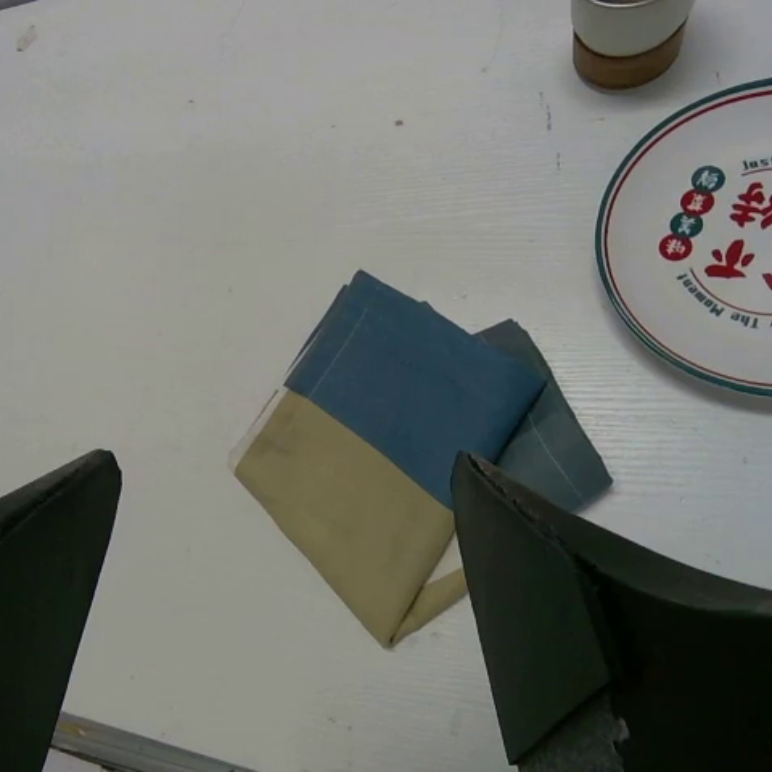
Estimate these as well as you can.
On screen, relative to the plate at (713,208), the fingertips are lower.
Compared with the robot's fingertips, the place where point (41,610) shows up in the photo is lower.
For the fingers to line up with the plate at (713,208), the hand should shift 0.257 m right.
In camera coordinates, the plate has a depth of 0.391 m.
